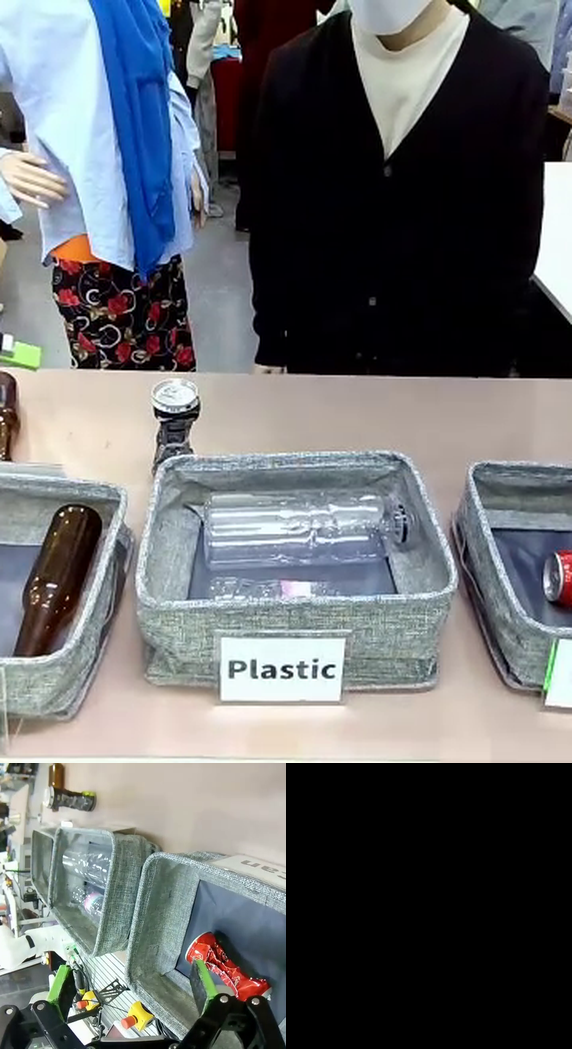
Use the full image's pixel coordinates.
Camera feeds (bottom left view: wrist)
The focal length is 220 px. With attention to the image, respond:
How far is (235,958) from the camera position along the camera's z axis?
0.909ft

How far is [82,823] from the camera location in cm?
57.4

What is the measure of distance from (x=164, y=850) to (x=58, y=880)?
322 mm

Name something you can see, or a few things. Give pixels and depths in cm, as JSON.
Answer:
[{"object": "Can basket", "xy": [155, 918], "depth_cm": 33.6}, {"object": "red can", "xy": [227, 966], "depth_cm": 25.3}]

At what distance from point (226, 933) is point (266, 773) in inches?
8.95

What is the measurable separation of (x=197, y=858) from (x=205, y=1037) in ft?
0.680

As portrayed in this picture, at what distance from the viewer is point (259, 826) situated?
238 mm

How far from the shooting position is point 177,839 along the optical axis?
13.48 inches

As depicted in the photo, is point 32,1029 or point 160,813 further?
point 160,813

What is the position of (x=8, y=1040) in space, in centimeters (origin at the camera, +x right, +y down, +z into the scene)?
(-5.4, 5.6, 6.4)

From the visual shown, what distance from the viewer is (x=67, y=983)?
11.1cm

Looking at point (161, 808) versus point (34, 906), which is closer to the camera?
point (161, 808)

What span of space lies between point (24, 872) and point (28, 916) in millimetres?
565

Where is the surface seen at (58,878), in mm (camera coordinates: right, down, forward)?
(-226, -74, 549)

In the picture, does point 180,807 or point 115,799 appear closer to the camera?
point 180,807

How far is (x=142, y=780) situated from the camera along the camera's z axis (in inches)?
14.93

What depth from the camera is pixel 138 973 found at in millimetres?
352

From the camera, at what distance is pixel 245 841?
257 mm
